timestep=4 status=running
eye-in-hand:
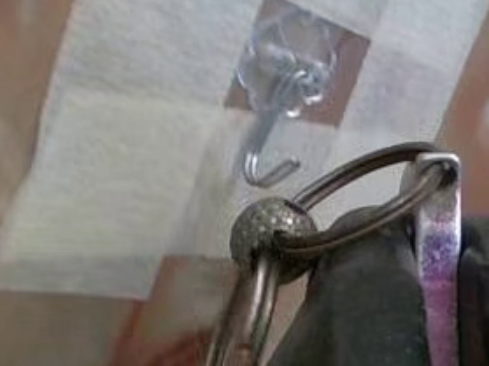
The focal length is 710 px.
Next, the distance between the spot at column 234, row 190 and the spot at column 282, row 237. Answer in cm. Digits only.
4.3

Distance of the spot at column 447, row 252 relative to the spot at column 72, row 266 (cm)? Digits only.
8.9

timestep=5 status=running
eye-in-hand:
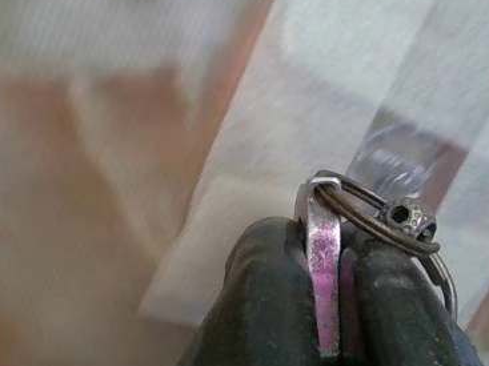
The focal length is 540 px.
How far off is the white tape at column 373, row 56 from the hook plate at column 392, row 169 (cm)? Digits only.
3.0

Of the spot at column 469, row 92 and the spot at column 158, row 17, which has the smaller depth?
spot at column 158, row 17

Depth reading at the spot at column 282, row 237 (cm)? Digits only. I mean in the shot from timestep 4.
11.9

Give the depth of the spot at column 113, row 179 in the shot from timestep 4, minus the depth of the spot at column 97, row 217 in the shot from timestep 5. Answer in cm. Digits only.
2.4

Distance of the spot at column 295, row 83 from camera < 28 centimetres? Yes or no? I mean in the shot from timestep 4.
Yes.

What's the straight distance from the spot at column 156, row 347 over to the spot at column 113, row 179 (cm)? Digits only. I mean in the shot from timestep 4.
5.0

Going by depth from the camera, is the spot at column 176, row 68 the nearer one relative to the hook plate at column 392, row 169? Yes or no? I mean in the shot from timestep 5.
Yes.

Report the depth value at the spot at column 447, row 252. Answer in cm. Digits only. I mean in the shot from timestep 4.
8.2

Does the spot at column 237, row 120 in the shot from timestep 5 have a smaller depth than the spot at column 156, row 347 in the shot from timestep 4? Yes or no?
Yes.

